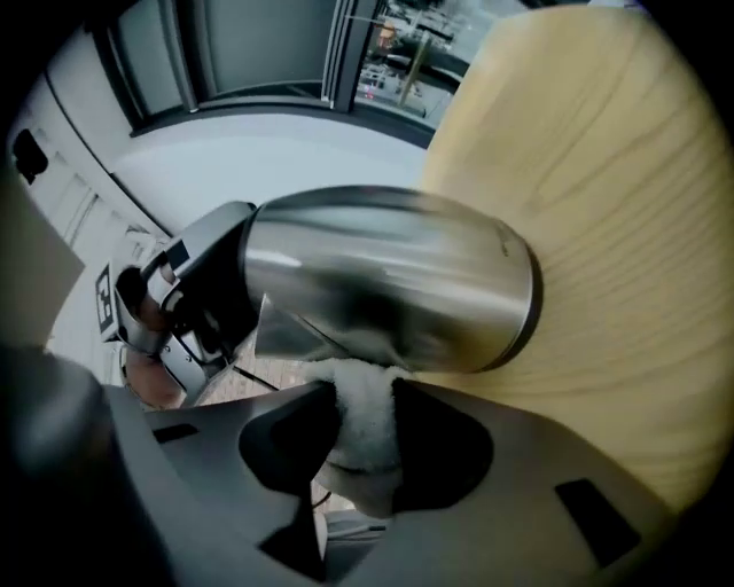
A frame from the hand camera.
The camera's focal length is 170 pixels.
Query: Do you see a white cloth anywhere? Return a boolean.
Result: True
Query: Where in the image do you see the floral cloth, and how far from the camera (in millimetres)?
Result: I can't find the floral cloth in this picture.
